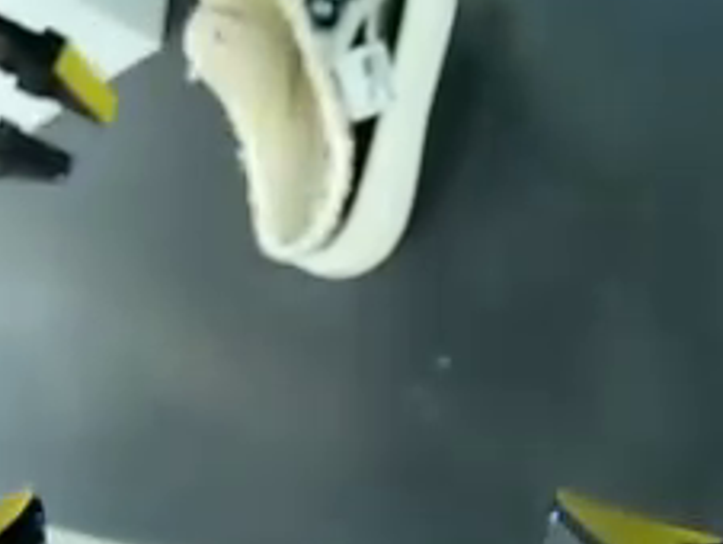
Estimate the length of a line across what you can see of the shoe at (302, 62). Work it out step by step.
Physical size ≈ 14.3 cm
Edge pixels: (184, 37), (438, 92)
Apparent size = √((438 - 184)² + (92 - 37)²) = 260 px
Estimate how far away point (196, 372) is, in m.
0.432
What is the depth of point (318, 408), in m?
0.367
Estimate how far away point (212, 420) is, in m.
0.413
